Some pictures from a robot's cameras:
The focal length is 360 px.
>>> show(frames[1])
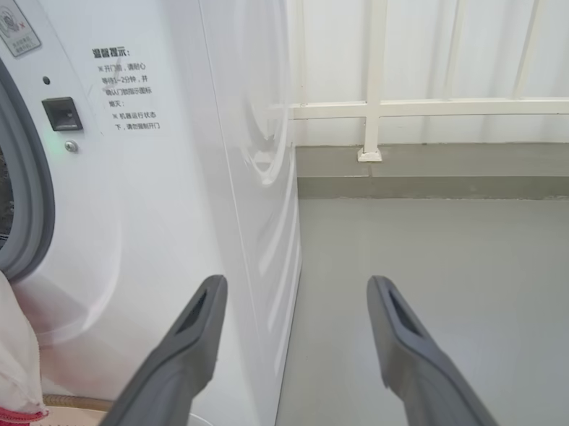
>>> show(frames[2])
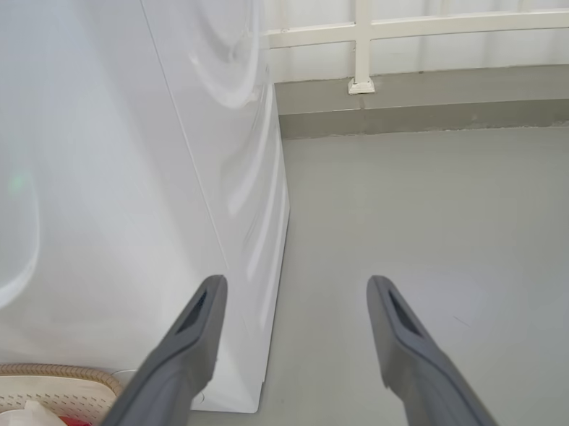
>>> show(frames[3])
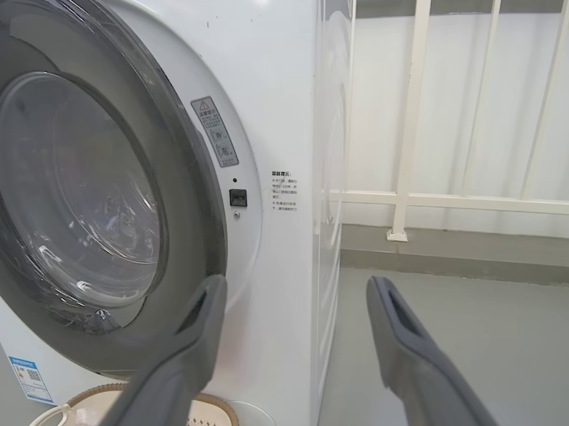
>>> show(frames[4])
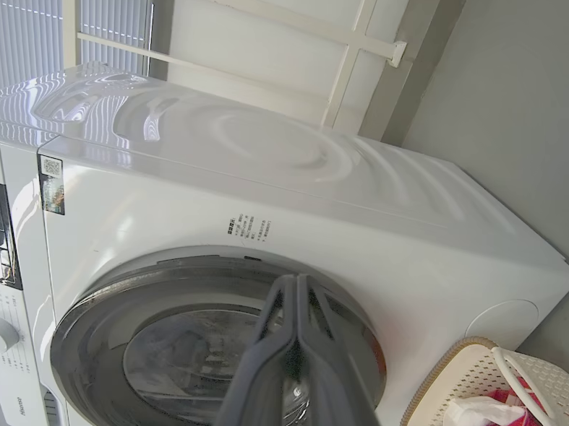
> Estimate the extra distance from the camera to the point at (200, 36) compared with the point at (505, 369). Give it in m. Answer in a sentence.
I'd say 0.730 m.
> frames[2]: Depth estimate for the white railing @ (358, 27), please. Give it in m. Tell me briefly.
Roughly 1.065 m from the viewpoint.
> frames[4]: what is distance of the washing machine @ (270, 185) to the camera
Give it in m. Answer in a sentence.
It's roughly 0.471 m from the lens.
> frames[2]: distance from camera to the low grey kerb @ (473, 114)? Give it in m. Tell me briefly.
Approximately 1.031 m.
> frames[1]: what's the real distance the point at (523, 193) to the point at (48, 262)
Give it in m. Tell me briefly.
Close to 1.222 m.
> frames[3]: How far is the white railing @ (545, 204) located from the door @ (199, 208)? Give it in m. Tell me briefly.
Roughly 1.345 m in a straight line.
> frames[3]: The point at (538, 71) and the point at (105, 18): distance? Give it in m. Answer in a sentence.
I'd say 1.366 m.
